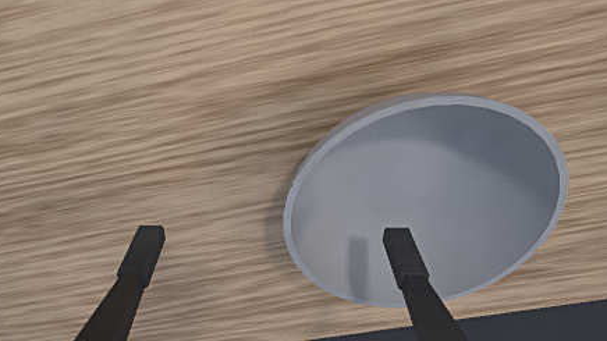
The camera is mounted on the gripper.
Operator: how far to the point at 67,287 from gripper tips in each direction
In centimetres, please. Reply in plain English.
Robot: In gripper coordinates, the offset from the fingertips to the point at 67,287 is 11.7 cm to the left, 7.8 cm down and 3.8 cm forward.
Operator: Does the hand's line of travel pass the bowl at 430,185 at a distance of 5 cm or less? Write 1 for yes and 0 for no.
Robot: 0
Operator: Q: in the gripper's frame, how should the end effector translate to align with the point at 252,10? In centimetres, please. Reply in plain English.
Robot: Pointing the fingers straight at the point at 252,10 calls for a shift of 0.8 cm to the left and 7.6 cm up.
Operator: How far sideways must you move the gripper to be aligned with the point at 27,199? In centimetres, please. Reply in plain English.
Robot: Centering the tool tip on the point at 27,199 calls for a sideways translation of 11.9 cm to the left.
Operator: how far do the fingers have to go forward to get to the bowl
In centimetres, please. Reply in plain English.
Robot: Depth-wise, along the approach, the bowl lies in front of the fingers by 3.3 cm.
